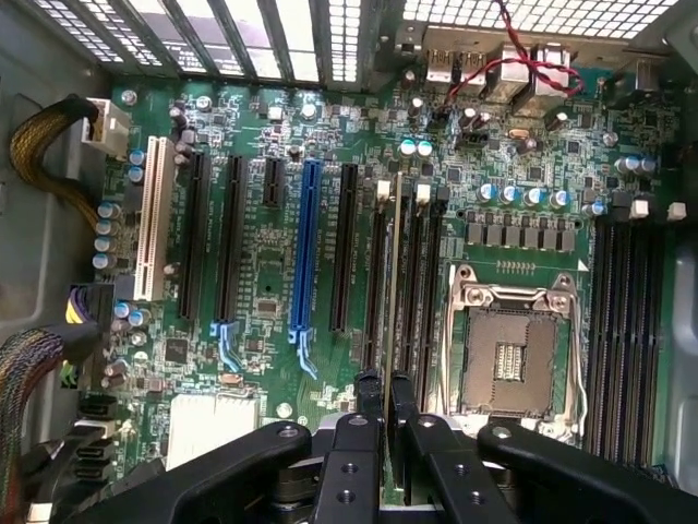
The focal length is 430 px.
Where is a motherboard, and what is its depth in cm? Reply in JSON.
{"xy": [297, 239], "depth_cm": 23.3}
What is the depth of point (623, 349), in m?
0.237
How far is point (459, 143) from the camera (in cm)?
23.6
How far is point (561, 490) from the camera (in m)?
0.088
